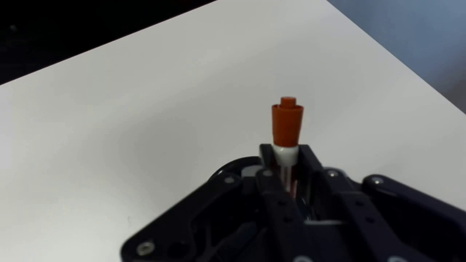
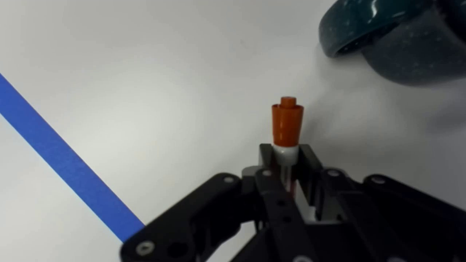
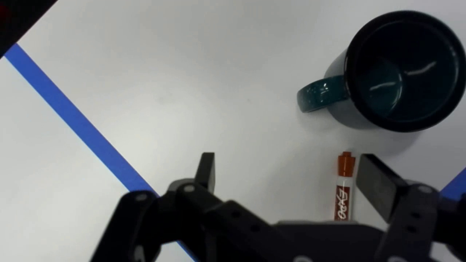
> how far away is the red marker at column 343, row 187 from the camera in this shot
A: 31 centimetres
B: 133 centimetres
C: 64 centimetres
A
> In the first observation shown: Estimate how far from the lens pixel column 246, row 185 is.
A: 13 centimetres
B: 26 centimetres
A
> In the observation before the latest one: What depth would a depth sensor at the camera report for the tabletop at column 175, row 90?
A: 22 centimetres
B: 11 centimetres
A
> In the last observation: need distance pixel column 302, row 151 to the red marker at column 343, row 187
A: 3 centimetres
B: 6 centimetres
B
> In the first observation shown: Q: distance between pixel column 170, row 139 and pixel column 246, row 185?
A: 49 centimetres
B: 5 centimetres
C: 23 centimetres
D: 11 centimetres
C
